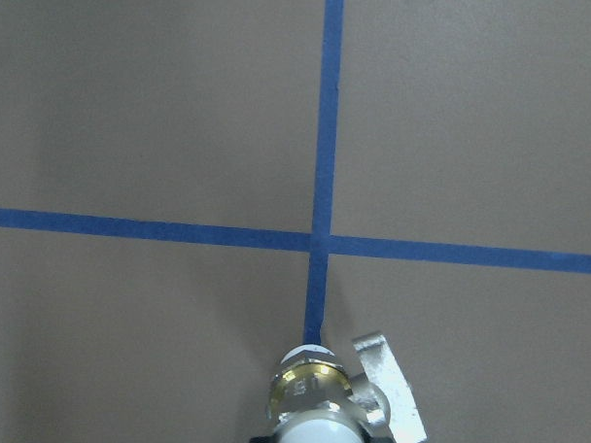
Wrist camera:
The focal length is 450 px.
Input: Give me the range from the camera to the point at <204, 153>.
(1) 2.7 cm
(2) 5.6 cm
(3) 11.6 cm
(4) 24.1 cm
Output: 4
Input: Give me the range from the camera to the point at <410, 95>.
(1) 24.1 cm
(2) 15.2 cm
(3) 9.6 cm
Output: 1
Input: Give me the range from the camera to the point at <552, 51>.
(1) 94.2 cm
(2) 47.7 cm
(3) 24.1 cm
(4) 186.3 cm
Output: 3
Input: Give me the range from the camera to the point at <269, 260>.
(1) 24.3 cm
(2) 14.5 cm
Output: 1
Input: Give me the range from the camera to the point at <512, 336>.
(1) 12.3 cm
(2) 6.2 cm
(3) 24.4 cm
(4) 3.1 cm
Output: 3
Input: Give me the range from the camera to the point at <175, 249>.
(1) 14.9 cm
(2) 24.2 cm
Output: 2
